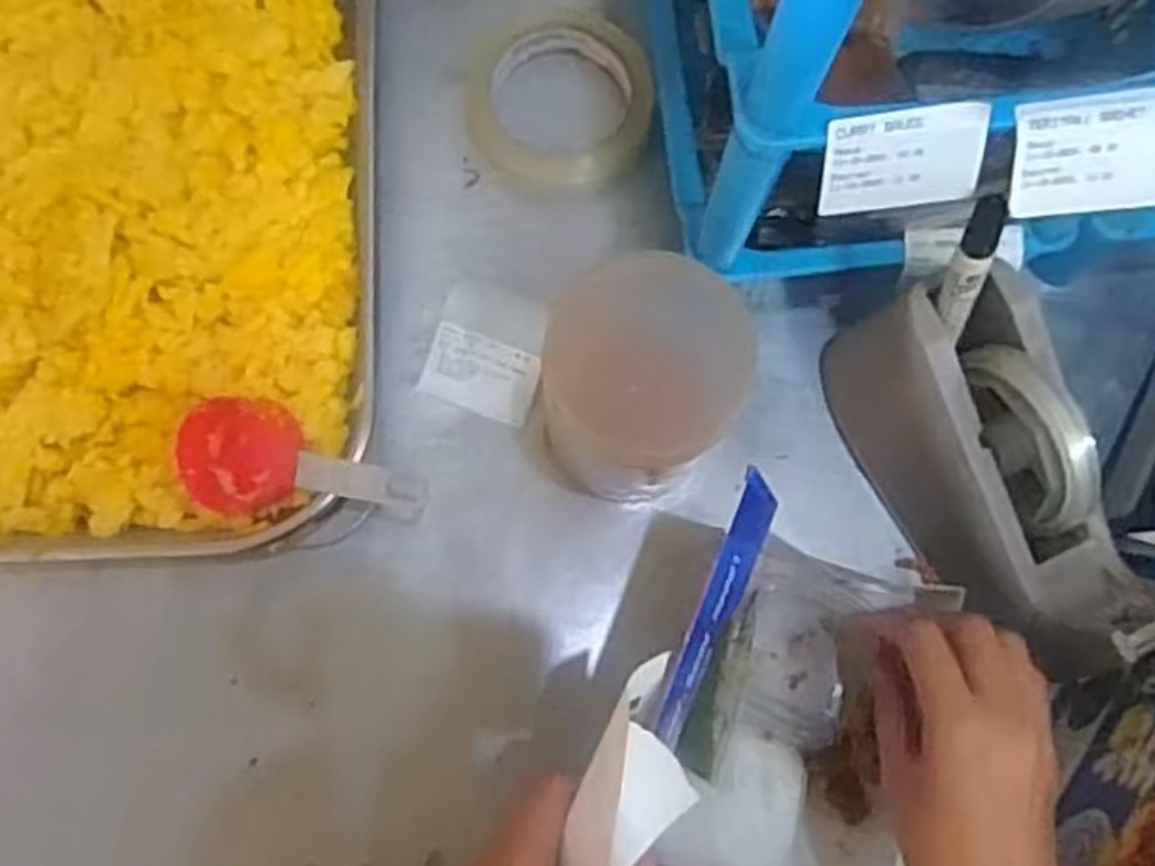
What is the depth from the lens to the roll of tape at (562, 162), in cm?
55.3
